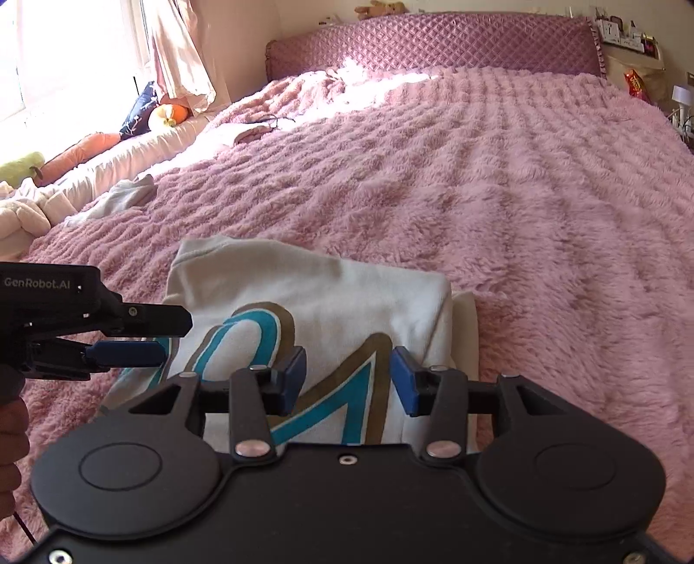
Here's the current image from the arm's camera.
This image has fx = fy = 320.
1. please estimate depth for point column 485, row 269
~234 mm
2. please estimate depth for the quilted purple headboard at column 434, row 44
~1304 mm
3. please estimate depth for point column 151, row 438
~52 mm
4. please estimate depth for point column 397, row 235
~300 mm
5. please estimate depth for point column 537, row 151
~468 mm
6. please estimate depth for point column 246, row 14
~1365 mm
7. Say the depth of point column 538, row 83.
~1013 mm
